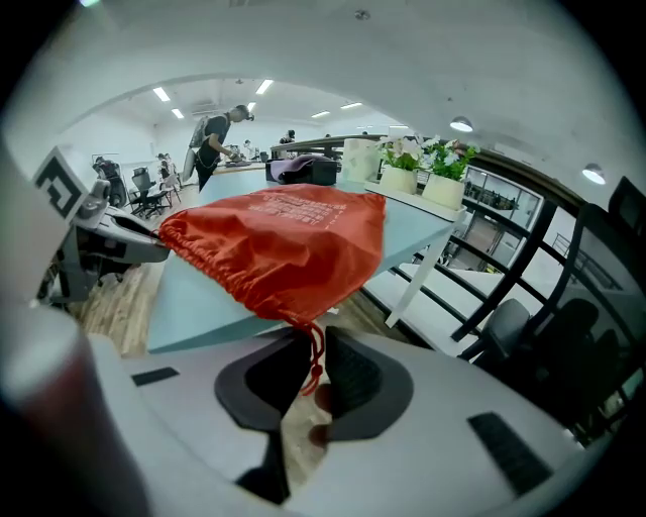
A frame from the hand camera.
Straight-line distance, the spot at pixel (424, 278) to the spot at pixel (214, 321) (millimeters)?
Answer:
741
dist the spot at pixel (294, 144) to the spot at pixel (275, 182) (millimeters)?
Answer:
1456
Quick one: depth of the spot at pixel (252, 289) (millimeters)?
Answer:
111
What's the depth to the spot at pixel (224, 172) (millimeters)?
Answer:
1199
Which is at a greater distance from the camera, the spot at pixel (430, 284) or the spot at pixel (294, 144)?
Answer:
spot at pixel (294, 144)
Is it the case that the spot at pixel (214, 321) lies farther from the camera than the spot at pixel (275, 182)?
Answer:
no
Based on this photo, what's the distance between the spot at pixel (224, 172) and the spot at pixel (430, 284) (millimeters)?
Answer:
1903
What's the camera depth reading for the spot at pixel (424, 278) (millimeters)?
Answer:
596
